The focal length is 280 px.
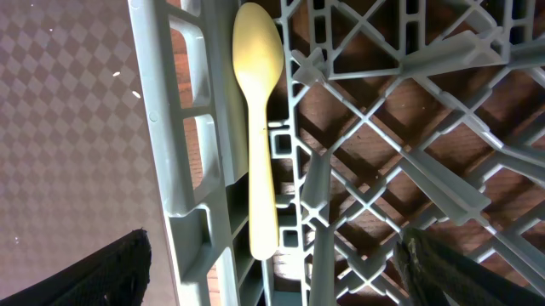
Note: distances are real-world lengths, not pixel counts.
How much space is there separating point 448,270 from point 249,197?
0.122 m

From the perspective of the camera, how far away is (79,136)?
0.750 ft

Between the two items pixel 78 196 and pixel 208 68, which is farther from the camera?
pixel 78 196

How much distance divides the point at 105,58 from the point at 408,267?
0.234 meters

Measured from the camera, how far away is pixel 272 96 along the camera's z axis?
187mm

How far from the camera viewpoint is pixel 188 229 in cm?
12.1

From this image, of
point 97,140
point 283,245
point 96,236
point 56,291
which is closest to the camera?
point 56,291

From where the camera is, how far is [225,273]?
15.0 centimetres

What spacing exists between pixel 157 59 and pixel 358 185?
14.9 centimetres

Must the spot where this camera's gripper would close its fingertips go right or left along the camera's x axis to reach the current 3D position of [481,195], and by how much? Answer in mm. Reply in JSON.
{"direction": "right", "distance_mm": 72}

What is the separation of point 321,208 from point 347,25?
11.8 cm

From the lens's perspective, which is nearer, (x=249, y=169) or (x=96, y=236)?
(x=249, y=169)

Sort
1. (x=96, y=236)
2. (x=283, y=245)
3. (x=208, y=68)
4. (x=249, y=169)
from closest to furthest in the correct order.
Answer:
(x=208, y=68)
(x=249, y=169)
(x=283, y=245)
(x=96, y=236)

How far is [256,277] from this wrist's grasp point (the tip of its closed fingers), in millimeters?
122

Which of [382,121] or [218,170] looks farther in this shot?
[382,121]

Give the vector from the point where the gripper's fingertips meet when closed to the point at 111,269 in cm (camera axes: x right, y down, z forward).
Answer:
(-3.9, -0.6, -2.8)

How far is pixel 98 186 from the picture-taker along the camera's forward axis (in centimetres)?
23.5

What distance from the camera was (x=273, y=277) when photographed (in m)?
0.220

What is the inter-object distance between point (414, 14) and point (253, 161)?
12.0 centimetres

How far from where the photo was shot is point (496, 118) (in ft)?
0.540

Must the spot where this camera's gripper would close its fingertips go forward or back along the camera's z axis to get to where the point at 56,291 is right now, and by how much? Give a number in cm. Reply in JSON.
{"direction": "back", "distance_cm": 3.8}

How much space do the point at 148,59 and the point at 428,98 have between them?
160 millimetres

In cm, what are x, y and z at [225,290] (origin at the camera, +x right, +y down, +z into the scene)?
(-2.5, 7.7, 15.2)

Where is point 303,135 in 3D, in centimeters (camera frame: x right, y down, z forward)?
(2.3, -1.1, 19.2)

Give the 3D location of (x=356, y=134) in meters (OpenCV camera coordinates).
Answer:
(0.058, -0.011, 0.184)

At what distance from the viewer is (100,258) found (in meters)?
0.069

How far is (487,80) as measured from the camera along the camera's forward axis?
16.0 cm
